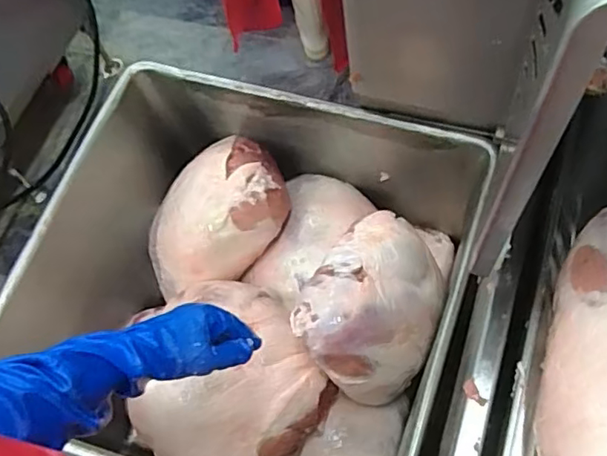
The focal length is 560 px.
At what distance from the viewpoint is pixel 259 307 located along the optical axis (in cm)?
99.2

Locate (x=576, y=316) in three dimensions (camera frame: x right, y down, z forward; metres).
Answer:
(0.205, 0.066, 0.395)

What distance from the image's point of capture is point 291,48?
6.712 ft

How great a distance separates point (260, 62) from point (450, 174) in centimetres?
116.3

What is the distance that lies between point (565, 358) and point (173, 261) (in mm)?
835

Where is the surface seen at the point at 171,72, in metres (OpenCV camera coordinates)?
(-0.233, -0.273, 1.102)

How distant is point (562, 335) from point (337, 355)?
47.1 centimetres

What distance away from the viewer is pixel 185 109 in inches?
46.50

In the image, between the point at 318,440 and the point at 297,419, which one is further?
the point at 318,440

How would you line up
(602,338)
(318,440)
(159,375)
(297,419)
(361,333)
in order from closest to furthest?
(602,338)
(159,375)
(361,333)
(297,419)
(318,440)

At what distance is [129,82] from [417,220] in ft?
2.031

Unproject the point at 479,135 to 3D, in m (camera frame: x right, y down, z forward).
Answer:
(0.285, -0.145, 0.902)

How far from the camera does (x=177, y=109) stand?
46.56 inches

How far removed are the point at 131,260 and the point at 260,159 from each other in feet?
1.146

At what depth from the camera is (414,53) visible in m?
0.871

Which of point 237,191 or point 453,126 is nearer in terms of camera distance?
point 453,126

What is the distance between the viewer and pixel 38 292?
3.755 feet

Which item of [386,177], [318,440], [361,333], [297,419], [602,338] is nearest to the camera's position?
[602,338]

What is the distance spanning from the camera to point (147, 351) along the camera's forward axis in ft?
1.904

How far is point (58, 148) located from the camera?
2.032 meters

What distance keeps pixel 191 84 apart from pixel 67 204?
33.4 centimetres

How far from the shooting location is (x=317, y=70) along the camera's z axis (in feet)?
6.512

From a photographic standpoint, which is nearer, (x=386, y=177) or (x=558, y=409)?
(x=558, y=409)
